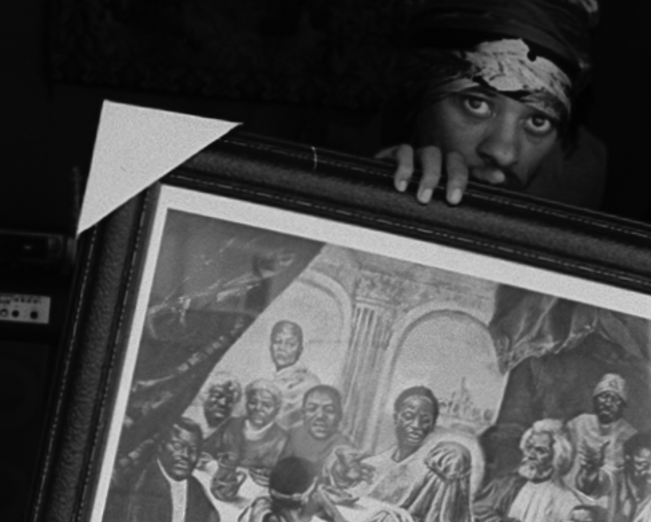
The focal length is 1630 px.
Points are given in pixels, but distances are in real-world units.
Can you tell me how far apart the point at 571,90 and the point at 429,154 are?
35 cm

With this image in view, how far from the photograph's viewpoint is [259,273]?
164 centimetres

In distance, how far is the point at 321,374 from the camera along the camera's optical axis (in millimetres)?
1658

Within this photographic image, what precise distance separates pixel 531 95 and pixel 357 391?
445mm

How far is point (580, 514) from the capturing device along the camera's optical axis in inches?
65.1

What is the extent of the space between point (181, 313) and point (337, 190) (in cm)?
20

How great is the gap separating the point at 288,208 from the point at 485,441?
12.2 inches

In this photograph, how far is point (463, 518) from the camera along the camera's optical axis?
65.4 inches

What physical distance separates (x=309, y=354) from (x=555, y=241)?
0.90ft

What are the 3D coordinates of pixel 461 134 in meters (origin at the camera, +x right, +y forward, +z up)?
(0.16, 1.90, 0.15)

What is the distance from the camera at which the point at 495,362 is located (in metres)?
1.65

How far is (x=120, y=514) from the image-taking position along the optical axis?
1653mm

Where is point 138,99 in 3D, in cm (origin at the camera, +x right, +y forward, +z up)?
(-63, 548, 54)

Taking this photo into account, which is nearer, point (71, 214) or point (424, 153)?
point (424, 153)

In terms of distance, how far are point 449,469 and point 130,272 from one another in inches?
15.0

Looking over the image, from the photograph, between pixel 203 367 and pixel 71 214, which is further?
pixel 71 214

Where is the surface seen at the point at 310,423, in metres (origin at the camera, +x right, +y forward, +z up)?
(-0.02, 1.66, -0.17)

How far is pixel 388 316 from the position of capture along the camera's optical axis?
65.0 inches

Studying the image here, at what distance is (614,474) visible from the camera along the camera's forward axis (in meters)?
1.65

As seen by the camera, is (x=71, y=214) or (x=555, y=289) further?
(x=71, y=214)

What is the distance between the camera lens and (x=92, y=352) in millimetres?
1625
